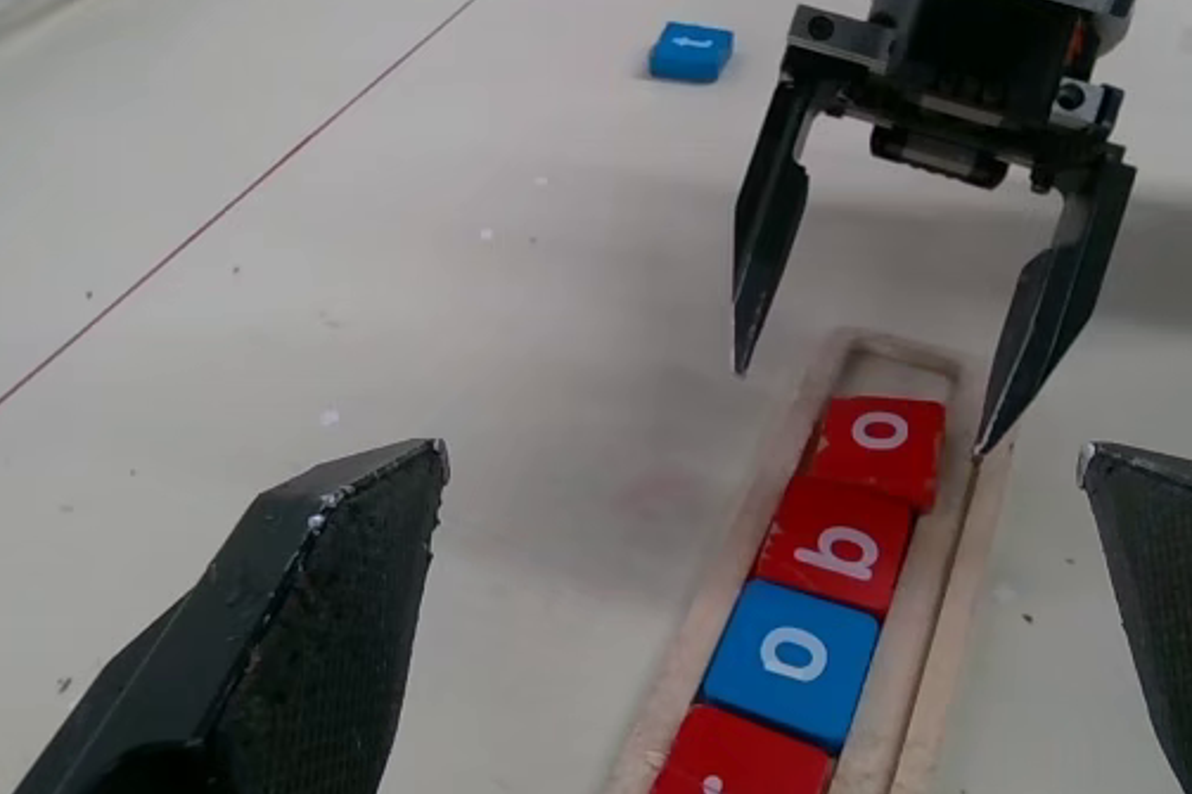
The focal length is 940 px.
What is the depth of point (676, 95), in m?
0.381
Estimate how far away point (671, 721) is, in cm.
19.9
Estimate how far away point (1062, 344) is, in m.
0.213
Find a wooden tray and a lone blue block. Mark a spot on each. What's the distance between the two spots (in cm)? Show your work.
Wooden tray: pixel (946, 650), depth ≈ 20.9 cm
Lone blue block: pixel (693, 50), depth ≈ 38.6 cm
Gap in the image plane ≈ 20.9 cm
Depth gap = 38.6 - 20.9 = 17.7 cm
Straight-line distance = sqrt(gap in the image plane^2 + depth gap^2) = sqrt(20.9^2 + 17.7^2) = 27.4 cm
